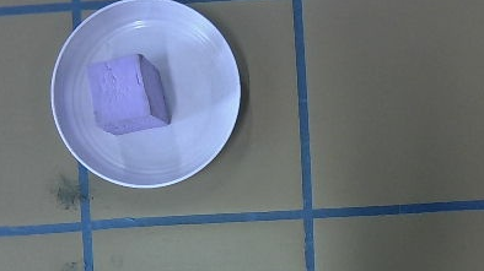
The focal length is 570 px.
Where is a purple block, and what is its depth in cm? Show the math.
Location: (127, 91)
Endpoints: (120, 58), (135, 130)
Size in pixels = √((135 − 120)² + (130 − 58)²) = 74 px
Physical size ≈ 7.2 cm
Distance = focal length × physical size ÷ size in pixels = 570 × 7.2 ÷ 74 = 55.5 cm
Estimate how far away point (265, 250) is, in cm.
61.0
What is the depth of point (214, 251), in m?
0.61
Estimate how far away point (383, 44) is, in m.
0.61
